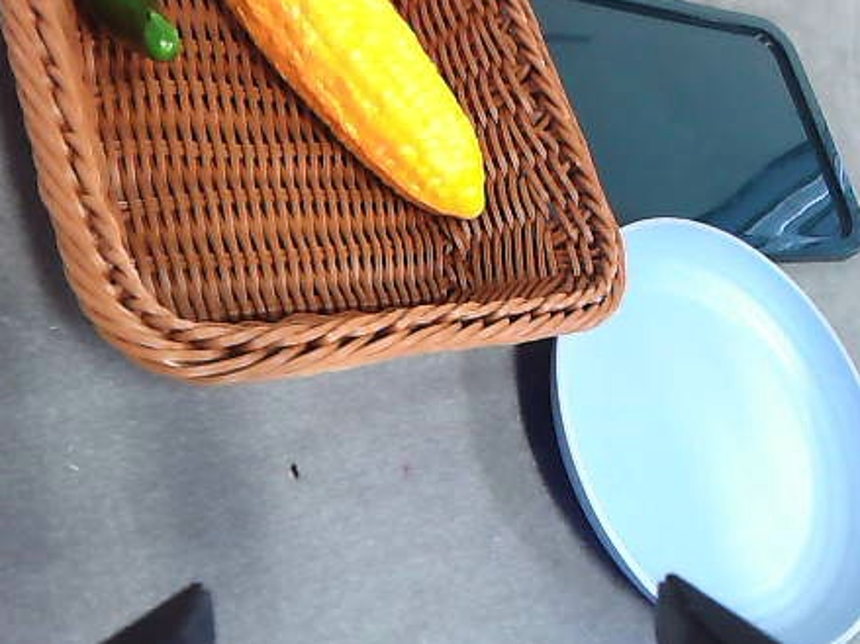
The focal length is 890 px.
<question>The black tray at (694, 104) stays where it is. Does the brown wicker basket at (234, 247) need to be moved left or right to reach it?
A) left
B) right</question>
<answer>B) right</answer>
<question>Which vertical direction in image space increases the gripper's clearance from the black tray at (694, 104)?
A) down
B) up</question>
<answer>A) down</answer>
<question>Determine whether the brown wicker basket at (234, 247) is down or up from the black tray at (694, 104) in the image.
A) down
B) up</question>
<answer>A) down</answer>
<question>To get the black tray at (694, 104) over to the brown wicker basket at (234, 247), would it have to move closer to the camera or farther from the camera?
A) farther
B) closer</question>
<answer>B) closer</answer>
